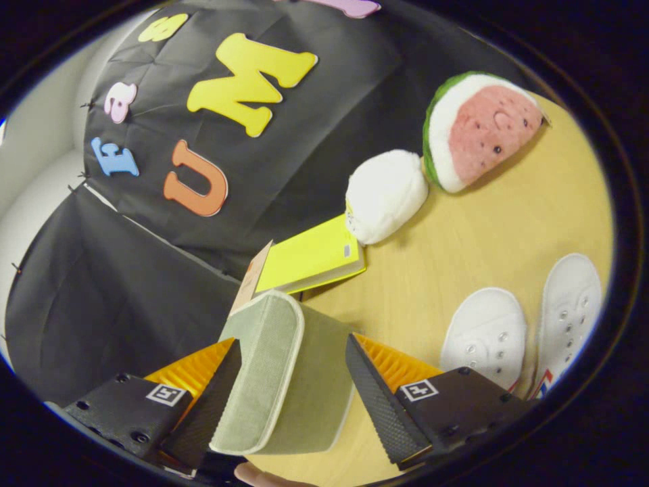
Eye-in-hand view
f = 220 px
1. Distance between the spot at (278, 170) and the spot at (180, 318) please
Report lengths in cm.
82.2 cm
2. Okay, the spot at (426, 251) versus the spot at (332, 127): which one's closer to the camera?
The spot at (426, 251)
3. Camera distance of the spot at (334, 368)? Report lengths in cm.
22.6 cm
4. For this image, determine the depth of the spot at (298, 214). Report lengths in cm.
74.2 cm
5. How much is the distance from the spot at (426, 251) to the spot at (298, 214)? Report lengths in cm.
51.3 cm
